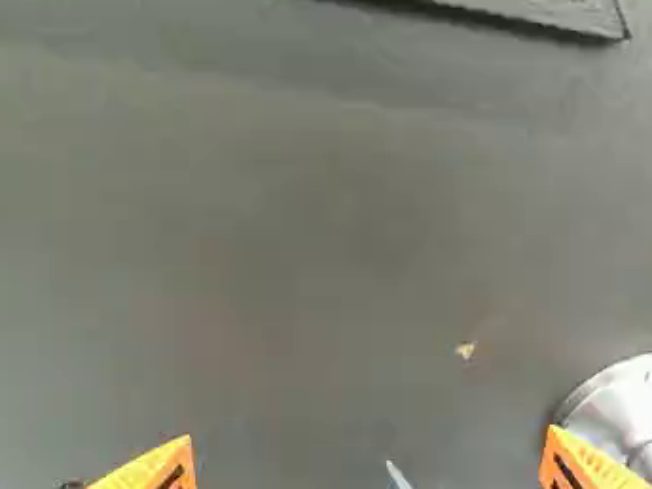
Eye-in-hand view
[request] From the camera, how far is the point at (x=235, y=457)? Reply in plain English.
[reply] Along the camera's viewing axis, the point at (x=235, y=457) is 21.0 centimeters out.
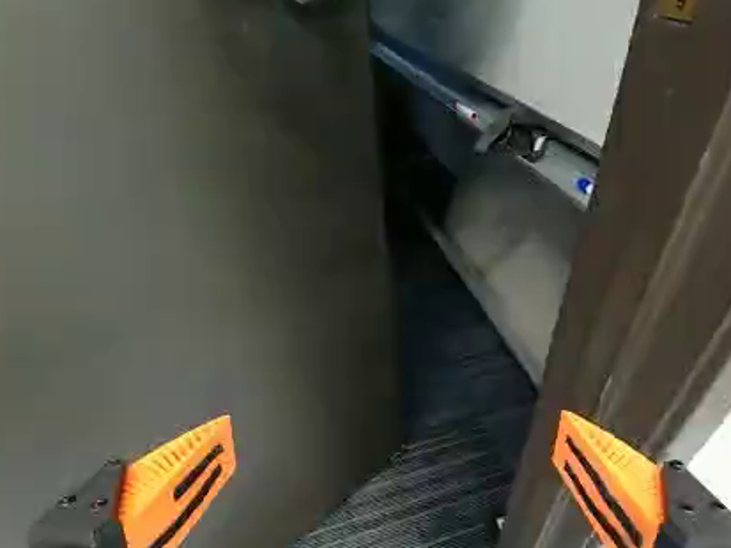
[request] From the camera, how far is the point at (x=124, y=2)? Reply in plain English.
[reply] Along the camera's viewing axis, the point at (x=124, y=2) is 38.1 centimeters out.
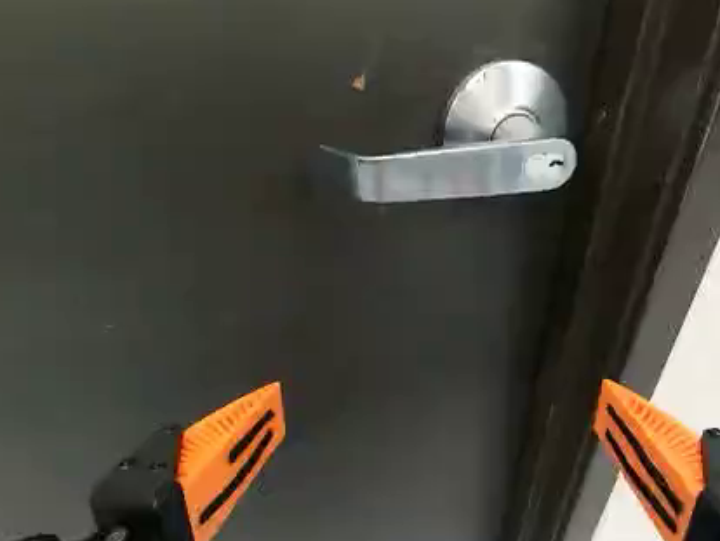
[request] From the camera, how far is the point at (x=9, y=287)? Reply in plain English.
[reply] Along the camera's viewing axis, the point at (x=9, y=287) is 30.5 centimeters out.
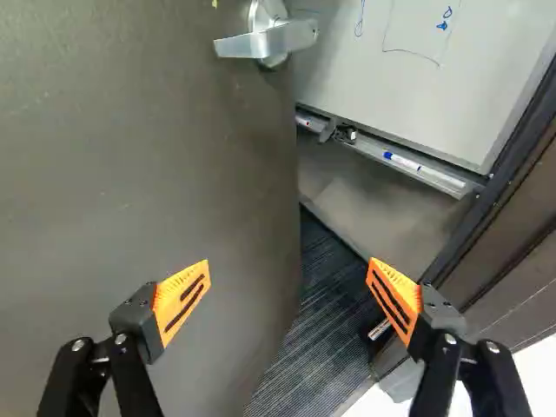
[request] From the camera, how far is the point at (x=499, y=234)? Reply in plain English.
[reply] Along the camera's viewing axis, the point at (x=499, y=234) is 26.2 centimeters out.
